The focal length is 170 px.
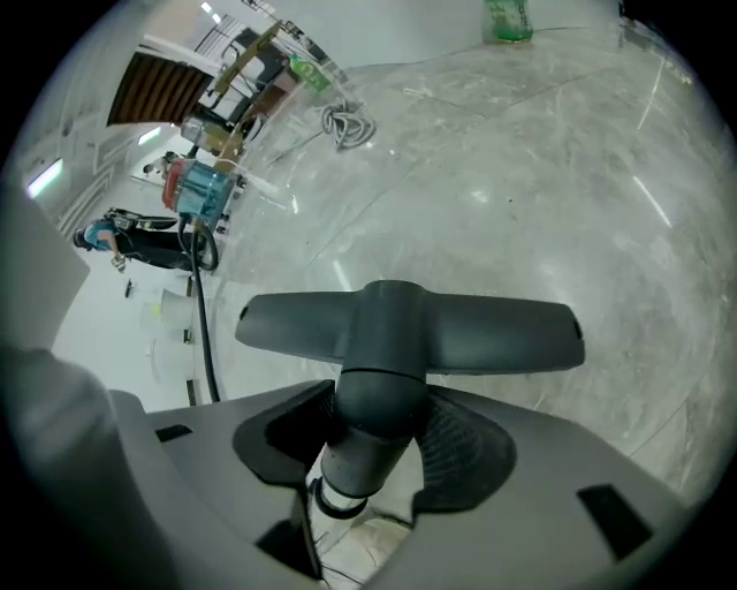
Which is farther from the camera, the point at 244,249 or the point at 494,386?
the point at 244,249

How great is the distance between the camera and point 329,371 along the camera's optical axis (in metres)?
0.215

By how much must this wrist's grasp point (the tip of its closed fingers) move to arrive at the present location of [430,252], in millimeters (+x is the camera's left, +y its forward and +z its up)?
(-63, 59, 96)

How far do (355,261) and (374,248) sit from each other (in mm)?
30

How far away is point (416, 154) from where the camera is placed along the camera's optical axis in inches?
7.46

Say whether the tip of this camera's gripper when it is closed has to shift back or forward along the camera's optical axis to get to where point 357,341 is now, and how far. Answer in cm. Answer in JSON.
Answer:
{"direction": "back", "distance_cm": 2.0}

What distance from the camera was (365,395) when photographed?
2.78 inches

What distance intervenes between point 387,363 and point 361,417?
27 mm

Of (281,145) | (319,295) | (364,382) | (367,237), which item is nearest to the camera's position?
(364,382)

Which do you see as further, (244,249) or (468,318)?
(244,249)

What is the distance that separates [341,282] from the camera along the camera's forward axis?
222 millimetres

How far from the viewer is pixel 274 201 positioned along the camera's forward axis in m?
0.404

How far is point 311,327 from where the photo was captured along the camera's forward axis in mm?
105

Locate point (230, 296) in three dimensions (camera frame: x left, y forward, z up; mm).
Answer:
(491, 503, 0)

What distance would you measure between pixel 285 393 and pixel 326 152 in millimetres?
433

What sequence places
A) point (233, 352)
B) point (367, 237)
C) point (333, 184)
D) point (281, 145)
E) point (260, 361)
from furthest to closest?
point (281, 145), point (233, 352), point (260, 361), point (333, 184), point (367, 237)

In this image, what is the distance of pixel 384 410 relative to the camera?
67 millimetres

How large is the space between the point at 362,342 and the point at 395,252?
127 millimetres

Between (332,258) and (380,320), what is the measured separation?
0.583 ft

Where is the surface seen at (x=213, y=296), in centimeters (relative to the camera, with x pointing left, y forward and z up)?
(82.2, 71.1, 0.1)

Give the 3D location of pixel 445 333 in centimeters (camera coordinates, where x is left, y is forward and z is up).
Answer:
(-3.8, 8.8, -2.0)

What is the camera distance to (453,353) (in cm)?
8.5

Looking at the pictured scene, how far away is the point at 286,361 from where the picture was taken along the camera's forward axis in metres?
0.271

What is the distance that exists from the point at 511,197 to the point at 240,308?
24.03 inches

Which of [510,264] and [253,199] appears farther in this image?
[253,199]

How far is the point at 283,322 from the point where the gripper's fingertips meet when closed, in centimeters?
6.5

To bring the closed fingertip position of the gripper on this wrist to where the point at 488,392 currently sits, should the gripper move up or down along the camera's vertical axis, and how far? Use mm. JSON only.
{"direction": "down", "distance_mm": 28}
